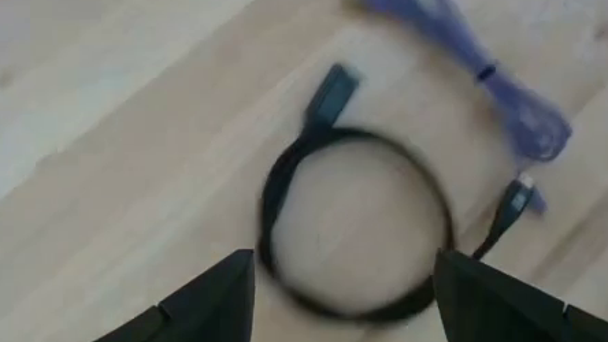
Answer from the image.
Could you estimate how far the point at (x=102, y=290) is from the camera?
=> 0.229 metres or so.
Find the real distance, not the image one, between the point at (x=484, y=40) and the point at (x=562, y=59).
=> ~0.055 metres
Hey, which is nearer the camera, the point at (x=151, y=287) or the point at (x=484, y=40)?
=> That would be the point at (x=151, y=287).
Which of these two is further from the camera: the point at (x=154, y=160), the point at (x=562, y=59)?
=> The point at (x=562, y=59) is farther.
Distance of the point at (x=195, y=211) from the lens?
=> Roughly 0.241 metres.
